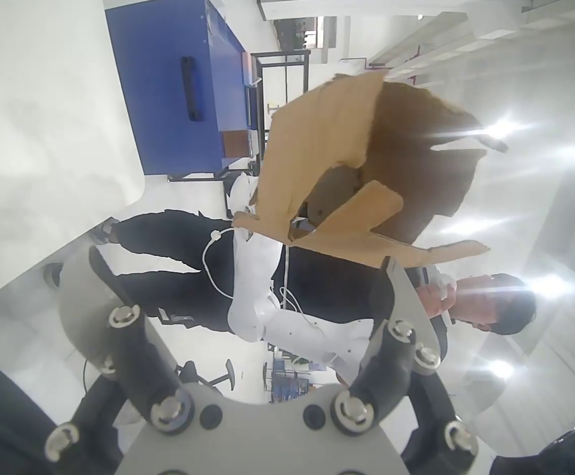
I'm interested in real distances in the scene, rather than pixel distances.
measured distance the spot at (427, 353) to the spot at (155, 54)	758 mm
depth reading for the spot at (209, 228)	896 mm
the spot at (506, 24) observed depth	3516 mm
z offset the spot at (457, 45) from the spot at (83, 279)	4484 mm
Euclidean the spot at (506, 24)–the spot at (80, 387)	6080 mm
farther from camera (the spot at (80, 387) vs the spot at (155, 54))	The spot at (80, 387)
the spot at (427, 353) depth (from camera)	80 mm
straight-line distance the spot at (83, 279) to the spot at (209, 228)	847 mm
